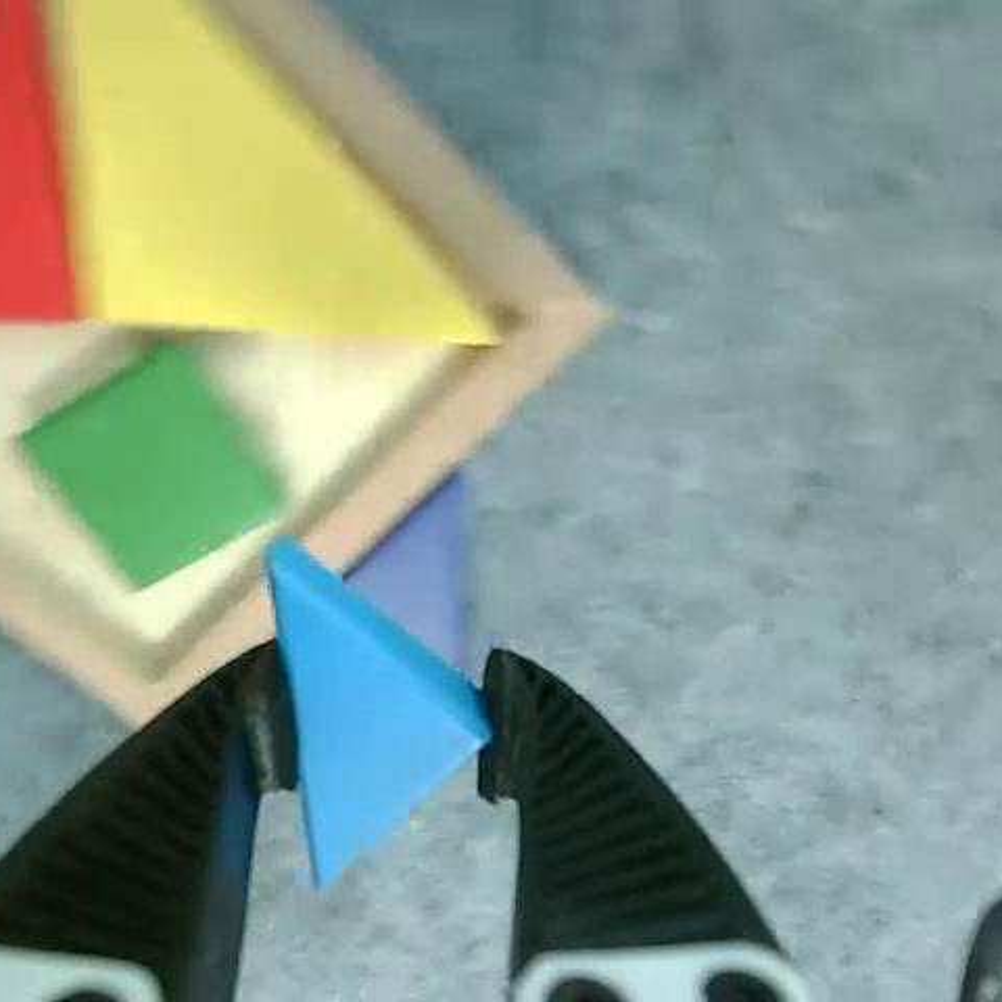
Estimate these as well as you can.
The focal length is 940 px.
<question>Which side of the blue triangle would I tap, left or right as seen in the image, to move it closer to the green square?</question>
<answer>right</answer>
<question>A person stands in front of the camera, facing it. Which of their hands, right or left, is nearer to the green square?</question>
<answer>right</answer>
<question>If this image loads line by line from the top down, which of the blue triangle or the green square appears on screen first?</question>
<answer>the green square</answer>
